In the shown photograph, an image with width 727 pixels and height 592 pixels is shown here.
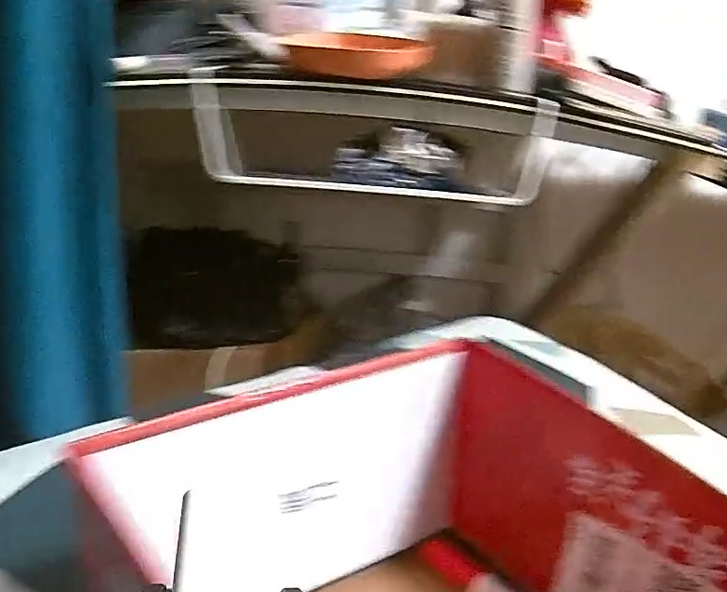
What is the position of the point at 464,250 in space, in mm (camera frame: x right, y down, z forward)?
(182, -84, 1250)

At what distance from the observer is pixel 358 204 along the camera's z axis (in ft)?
3.863

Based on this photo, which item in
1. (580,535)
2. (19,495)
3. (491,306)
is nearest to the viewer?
(580,535)

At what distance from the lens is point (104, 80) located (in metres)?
0.557

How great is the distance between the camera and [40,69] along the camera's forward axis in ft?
1.327

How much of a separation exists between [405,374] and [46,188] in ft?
0.894

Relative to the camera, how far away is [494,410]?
348mm

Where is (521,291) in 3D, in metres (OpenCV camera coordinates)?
(0.298, -0.015, 1.297)

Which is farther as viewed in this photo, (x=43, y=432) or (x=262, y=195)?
(x=262, y=195)

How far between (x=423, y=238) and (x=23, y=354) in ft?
2.831

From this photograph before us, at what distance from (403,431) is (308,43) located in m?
0.446

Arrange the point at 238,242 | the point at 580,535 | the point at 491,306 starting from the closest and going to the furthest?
the point at 580,535 → the point at 238,242 → the point at 491,306

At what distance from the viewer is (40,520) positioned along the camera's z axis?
360 millimetres

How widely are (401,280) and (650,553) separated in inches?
38.21

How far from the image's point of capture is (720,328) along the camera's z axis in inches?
52.63

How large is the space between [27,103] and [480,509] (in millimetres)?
370

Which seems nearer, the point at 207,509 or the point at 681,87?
the point at 207,509

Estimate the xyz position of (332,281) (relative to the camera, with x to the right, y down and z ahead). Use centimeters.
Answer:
(-5.3, -2.5, 119.4)

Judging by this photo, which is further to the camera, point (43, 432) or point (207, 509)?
point (43, 432)

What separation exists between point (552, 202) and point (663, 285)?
0.955 feet

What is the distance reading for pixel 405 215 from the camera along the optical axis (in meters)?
1.208

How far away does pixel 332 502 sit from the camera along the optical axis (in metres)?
0.321

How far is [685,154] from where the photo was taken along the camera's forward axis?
66.5 centimetres
